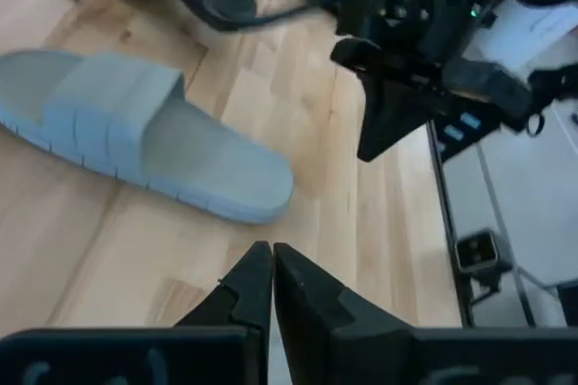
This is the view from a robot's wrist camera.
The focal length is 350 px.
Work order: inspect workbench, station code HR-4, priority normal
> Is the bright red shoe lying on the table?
The shoe on the table is not red; it is a pale blue-grey.
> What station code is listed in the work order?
HR-4
> For the gripper to line up with the light grey slide at 133,135, what vertical move in the tool frame is needed?
Offset is 0.011 metres up.
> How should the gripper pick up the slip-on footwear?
Gently, by the wide strap
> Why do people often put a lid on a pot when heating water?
A lid keeps heat in, so the water boils sooner.
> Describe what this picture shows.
A wrist camera looks past dark gripper fingers at a slip-on sandal on a light wooden surface, with another black robotic gripper and cables nearby.
> How big is the sideways gap from the hand to the light grey slide at 133,135, and which way?
Should be 0.088 metres left.
> What's the approach distance from the fingertips to the light grey slide at 133,135?
Approx. 0.154 metres.
